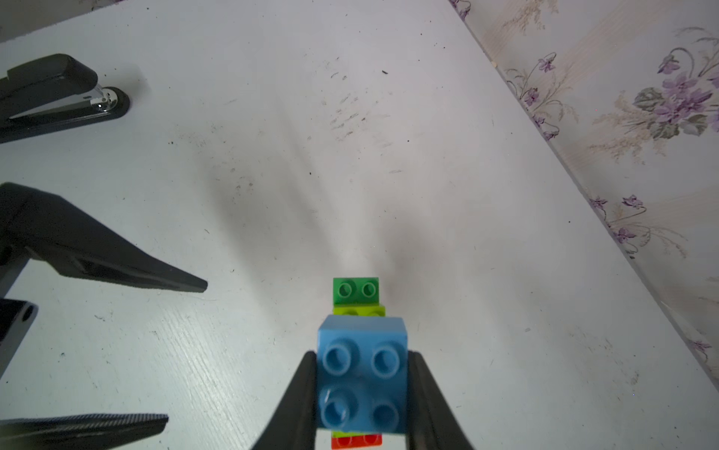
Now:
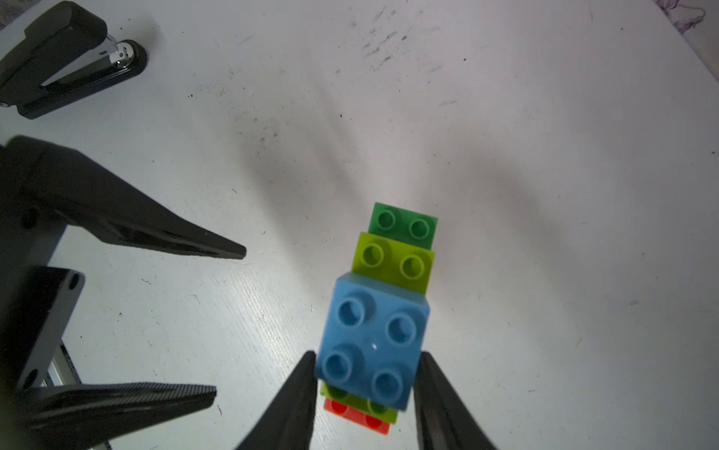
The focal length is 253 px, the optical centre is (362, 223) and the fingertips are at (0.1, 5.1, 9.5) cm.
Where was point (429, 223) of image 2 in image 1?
[374, 284]
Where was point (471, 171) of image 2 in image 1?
[413, 226]
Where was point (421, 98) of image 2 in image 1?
[376, 166]
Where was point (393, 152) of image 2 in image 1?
[353, 206]
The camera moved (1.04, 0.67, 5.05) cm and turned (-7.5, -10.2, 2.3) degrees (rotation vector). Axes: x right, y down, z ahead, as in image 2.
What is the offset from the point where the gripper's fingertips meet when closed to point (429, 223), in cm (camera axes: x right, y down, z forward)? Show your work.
Match in image 1: (374, 284)
Lens distortion: small, but non-square pixels can throw off triangulation
Estimated depth ≈ 10.9 cm
Right of the camera = (x - centre x) · depth / focal length = (429 - 362) · 10.9 / 253 = 2.9 cm
Down from the camera = (y - centre y) · depth / focal length = (223 - 223) · 10.9 / 253 = 0.0 cm
From the fingertips = (right, down, depth) - fingertips = (2.9, 0.0, 10.9) - (0.1, 5.1, 9.5) = (2.8, -5.1, 1.4) cm
Between the fingers? no
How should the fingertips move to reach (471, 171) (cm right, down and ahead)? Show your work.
Match in image 1: (413, 226)
Lens distortion: small, but non-square pixels can throw off triangulation
Estimated depth ≈ 25.7 cm
Right of the camera ≈ 11.1 cm
Down from the camera ≈ -4.9 cm
From the fingertips = (right, down, depth) - fingertips = (11.1, -4.9, 25.7) - (0.1, 5.1, 9.5) = (11.0, -10.0, 16.2) cm
Between the fingers? no
